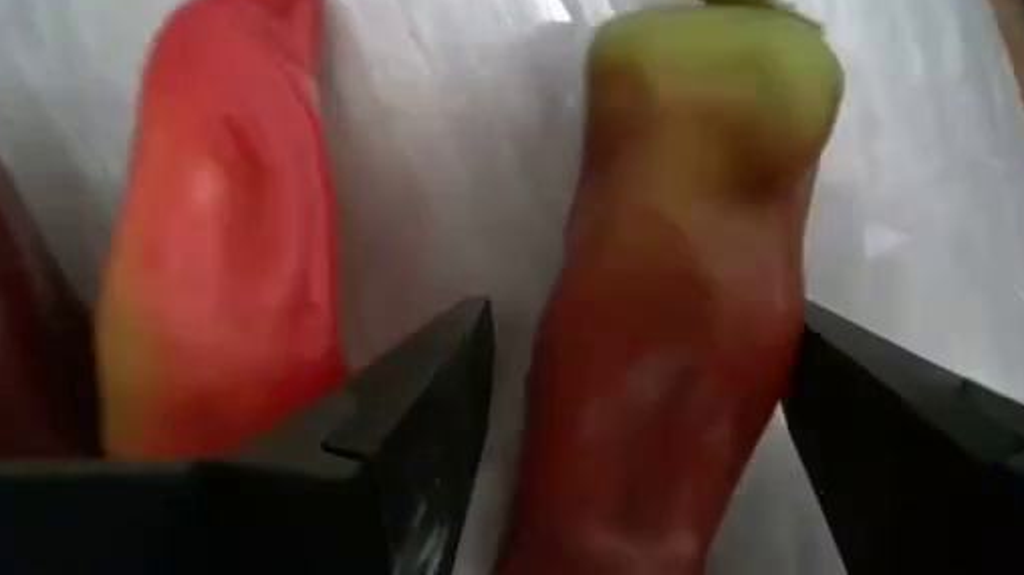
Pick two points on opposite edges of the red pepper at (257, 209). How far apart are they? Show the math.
True span: about 2.3 cm
Endpoints: (121, 217), (332, 205)
Span in the image = sqrt((332 - 121)^2 + (217 - 205)^2) = 211 px
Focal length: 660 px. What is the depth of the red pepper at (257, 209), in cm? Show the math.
Distance = focal length * true span / span in the image = 660 * 2.3 / 211 = 7.2 cm
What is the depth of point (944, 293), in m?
0.121
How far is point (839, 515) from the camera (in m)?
0.085
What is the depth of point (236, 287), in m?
0.073
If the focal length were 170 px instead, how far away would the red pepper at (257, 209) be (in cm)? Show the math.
Distance = focal length * true span / span in the image = 170 * 2.3 / 211 = 1.9 cm
